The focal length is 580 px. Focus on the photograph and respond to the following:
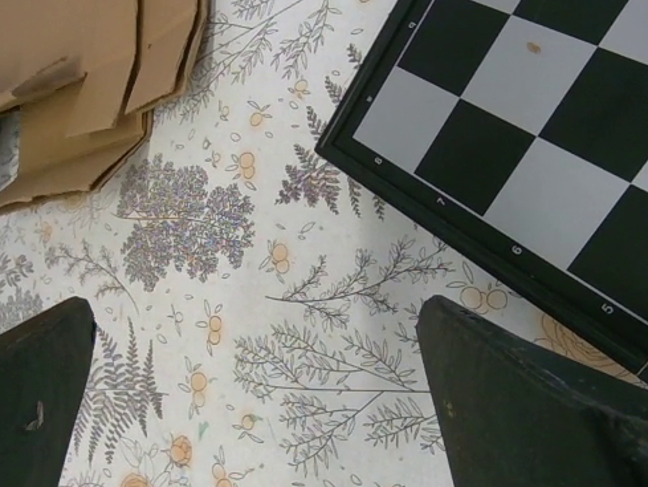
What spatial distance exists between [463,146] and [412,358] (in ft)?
0.31

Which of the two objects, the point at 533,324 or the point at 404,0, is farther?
the point at 404,0

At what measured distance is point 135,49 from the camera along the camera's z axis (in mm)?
382

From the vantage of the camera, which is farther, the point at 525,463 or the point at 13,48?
the point at 13,48

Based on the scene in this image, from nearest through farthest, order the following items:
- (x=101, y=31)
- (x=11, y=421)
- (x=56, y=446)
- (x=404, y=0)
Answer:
(x=11, y=421), (x=56, y=446), (x=404, y=0), (x=101, y=31)

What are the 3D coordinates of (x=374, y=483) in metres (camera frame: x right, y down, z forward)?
(0.022, 0.109, 0.265)

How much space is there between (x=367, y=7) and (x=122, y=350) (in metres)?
0.26

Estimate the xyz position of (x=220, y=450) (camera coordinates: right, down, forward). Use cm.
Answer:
(-5.9, 11.6, 31.8)

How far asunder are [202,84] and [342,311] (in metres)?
0.17

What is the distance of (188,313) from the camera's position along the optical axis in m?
0.34

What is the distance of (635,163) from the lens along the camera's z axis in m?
0.20

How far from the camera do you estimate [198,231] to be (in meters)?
0.34

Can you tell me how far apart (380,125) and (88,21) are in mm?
290

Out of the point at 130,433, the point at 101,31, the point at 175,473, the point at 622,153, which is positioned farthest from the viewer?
the point at 101,31

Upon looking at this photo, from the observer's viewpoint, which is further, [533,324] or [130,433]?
[130,433]

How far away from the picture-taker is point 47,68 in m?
0.43

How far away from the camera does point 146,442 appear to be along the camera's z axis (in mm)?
352

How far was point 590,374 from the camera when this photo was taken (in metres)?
0.10

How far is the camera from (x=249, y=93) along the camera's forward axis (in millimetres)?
331

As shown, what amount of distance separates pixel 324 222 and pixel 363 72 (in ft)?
0.25

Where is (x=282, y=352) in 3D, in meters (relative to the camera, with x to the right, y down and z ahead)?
(-0.022, 0.057, 0.300)

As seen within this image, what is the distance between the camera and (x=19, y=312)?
0.46m

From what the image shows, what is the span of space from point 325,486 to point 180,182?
19.7 cm
